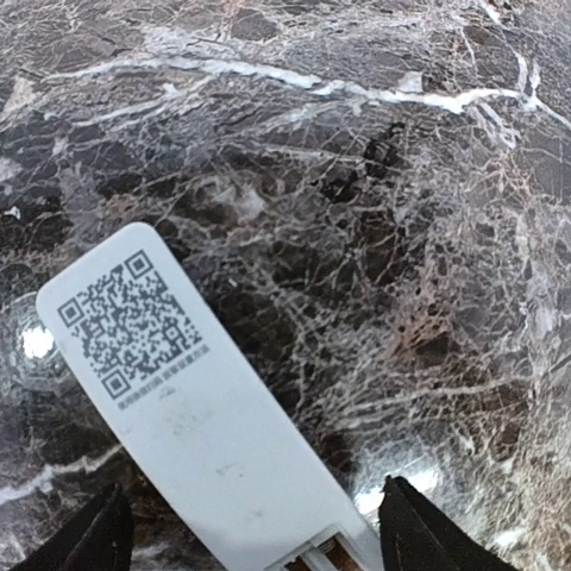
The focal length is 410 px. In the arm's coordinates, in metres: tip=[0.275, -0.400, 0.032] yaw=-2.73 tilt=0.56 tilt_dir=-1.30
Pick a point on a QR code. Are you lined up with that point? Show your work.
QR code: at (131, 326)
Where the gripper would land: (256, 502)
Error right in the image ≈ -0.029 m
Error up in the image ≈ 0.044 m
Image right, in the arm's axes = (cos(yaw), sin(yaw)) = (cos(-2.73), sin(-2.73)) = (-0.916, -0.400)
Image up, in the arm's axes = (-sin(yaw), cos(yaw)) = (0.400, -0.916)
Move = error right * image right + error up * image up = -0.029 * (-0.916, -0.400) + 0.044 * (0.400, -0.916) = (0.044, -0.029) m
New position = tip + move = (0.275, -0.400) + (0.044, -0.029) = (0.319, -0.429) m
Distance to move = sqrt(0.044^2 + (-0.029)^2) = 0.053 m
Lined up (within 0.02 m)? 0.053 >= 0.02, so no
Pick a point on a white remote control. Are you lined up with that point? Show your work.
White remote control: at (168, 380)
Where the gripper would land: (256, 502)
Error right in the image ≈ -0.020 m
Error up in the image ≈ 0.033 m
Image right, in the arm's axes = (cos(yaw), sin(yaw)) = (cos(-2.73), sin(-2.73)) = (-0.916, -0.400)
Image up, in the arm's axes = (-sin(yaw), cos(yaw)) = (0.400, -0.916)
Move = error right * image right + error up * image up = -0.020 * (-0.916, -0.400) + 0.033 * (0.400, -0.916) = (0.032, -0.022) m
New position = tip + move = (0.275, -0.400) + (0.032, -0.022) = (0.307, -0.422) m
Distance to move = sqrt(0.032^2 + (-0.022)^2) = 0.039 m
Lined up (within 0.02 m)? 0.039 >= 0.02, so no
